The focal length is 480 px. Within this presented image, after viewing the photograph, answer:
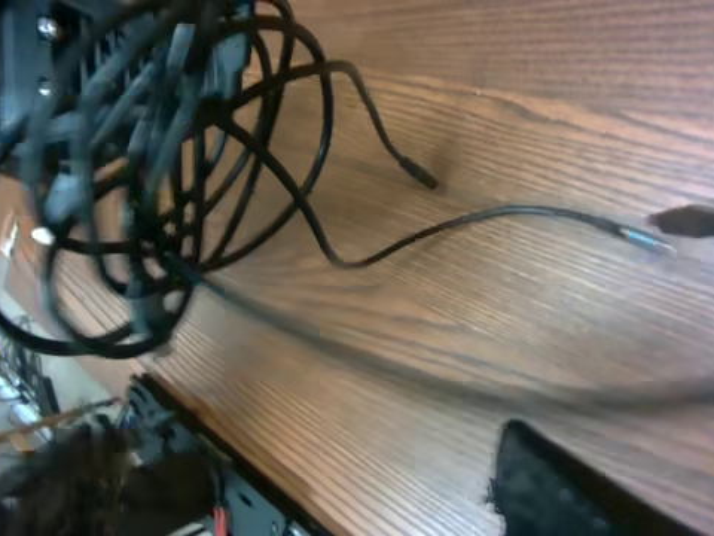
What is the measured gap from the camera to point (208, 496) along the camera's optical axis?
16.40 inches

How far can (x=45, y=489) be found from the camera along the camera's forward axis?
6.3 centimetres

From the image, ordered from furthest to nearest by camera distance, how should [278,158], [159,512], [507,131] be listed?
[278,158] > [159,512] > [507,131]

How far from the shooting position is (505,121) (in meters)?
0.343

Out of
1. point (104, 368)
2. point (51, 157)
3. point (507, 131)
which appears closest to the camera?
point (51, 157)

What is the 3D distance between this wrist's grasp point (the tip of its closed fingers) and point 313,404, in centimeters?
33.4

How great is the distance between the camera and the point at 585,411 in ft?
1.017

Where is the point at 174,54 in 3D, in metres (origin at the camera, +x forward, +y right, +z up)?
(0.165, -0.065, 0.076)

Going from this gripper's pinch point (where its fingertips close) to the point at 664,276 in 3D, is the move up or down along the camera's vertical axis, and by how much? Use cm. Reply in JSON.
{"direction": "up", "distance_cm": 3.0}

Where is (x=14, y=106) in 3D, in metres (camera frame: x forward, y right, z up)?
(0.148, -0.113, 0.053)

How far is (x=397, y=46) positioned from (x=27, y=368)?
110.92 inches

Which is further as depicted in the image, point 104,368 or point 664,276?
point 104,368

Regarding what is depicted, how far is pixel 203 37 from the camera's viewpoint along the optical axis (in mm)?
167

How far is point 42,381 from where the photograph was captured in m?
2.338

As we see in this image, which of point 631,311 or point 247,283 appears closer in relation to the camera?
point 631,311

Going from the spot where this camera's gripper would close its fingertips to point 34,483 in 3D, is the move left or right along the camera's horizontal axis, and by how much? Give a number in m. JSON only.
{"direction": "left", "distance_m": 0.036}

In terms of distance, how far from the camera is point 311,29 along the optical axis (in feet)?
1.430

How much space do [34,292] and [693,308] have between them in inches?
31.10

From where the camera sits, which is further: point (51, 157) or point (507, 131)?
point (507, 131)

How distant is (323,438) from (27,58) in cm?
34.6

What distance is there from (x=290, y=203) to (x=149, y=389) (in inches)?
10.42

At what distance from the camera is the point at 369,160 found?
39.7 cm

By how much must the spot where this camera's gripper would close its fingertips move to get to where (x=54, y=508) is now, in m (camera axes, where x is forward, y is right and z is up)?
(-0.031, -0.034, 0.001)

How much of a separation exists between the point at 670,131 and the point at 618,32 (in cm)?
7.2

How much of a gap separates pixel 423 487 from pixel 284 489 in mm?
136

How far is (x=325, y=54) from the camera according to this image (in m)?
0.425

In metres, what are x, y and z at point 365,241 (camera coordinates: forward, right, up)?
(0.397, 0.006, 0.021)
